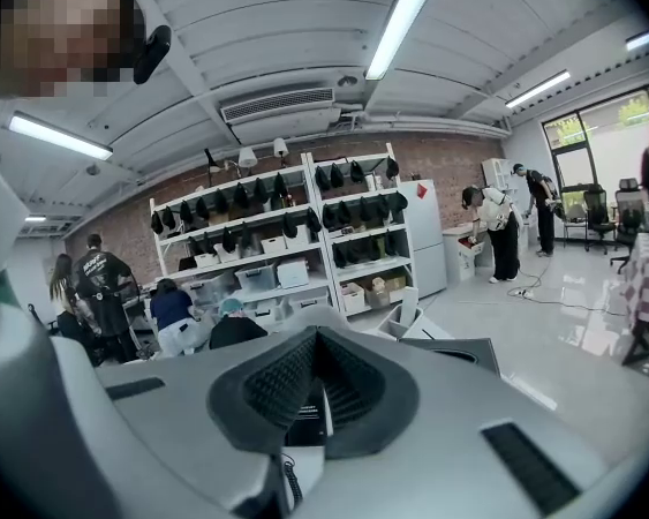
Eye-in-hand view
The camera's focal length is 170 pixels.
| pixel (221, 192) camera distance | 174.1cm |
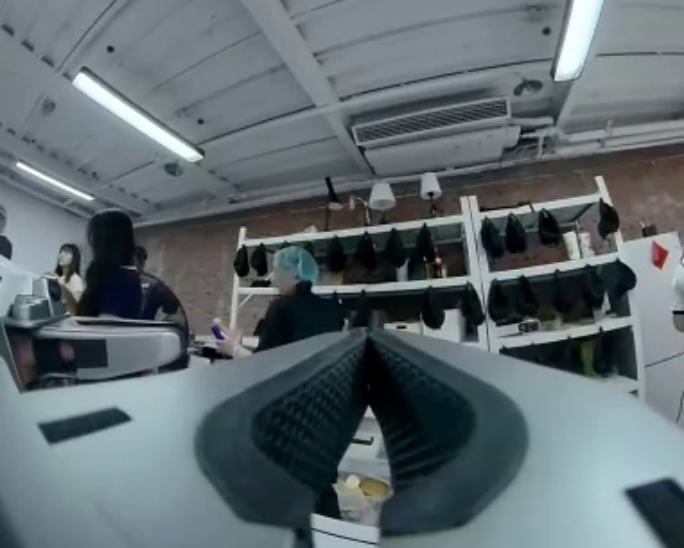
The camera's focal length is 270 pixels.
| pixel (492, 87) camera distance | 169.6cm |
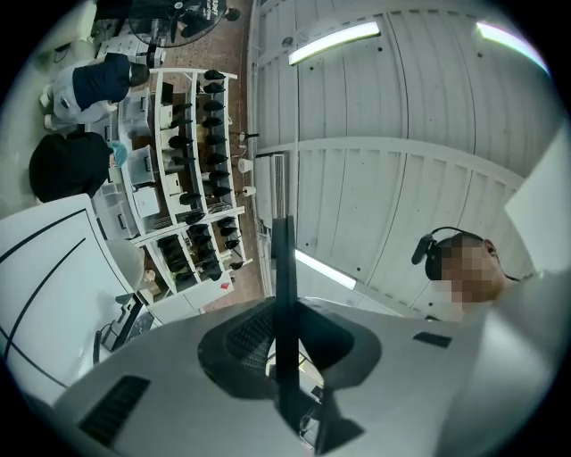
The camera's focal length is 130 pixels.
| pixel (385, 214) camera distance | 146.5cm |
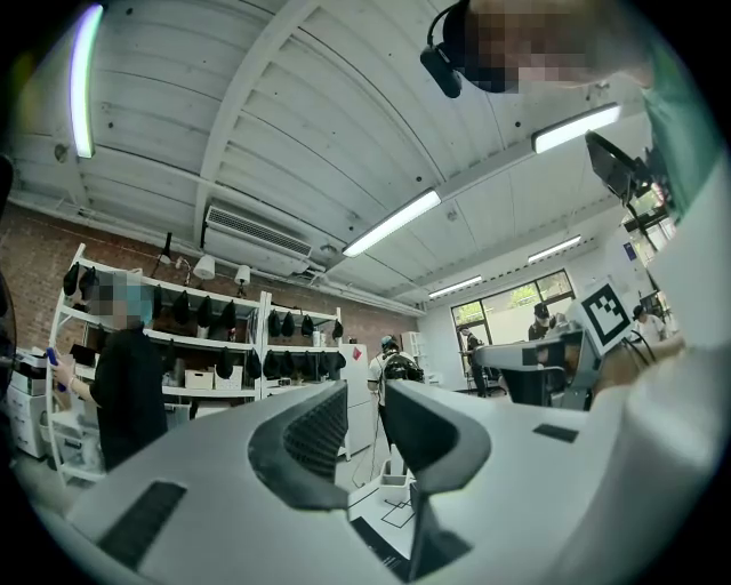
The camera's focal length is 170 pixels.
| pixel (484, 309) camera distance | 449.7cm |
